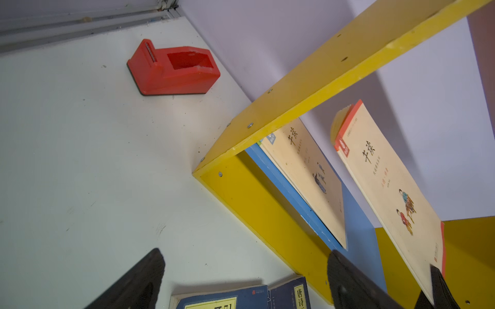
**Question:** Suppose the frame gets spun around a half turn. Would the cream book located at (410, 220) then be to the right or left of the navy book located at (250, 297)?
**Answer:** left

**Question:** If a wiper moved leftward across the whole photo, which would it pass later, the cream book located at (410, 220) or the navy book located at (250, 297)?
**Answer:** the navy book

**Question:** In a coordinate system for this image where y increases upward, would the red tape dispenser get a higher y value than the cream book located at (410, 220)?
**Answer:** yes

